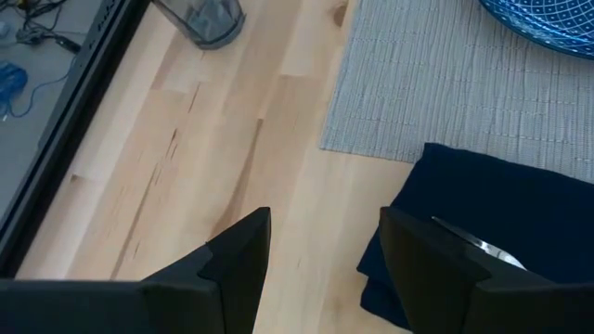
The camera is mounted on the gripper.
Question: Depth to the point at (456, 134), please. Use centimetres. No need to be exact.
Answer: 22 cm

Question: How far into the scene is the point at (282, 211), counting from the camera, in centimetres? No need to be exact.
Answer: 24 cm

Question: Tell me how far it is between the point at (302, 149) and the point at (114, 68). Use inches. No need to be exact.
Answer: 9 in

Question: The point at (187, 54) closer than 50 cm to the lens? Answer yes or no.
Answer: yes

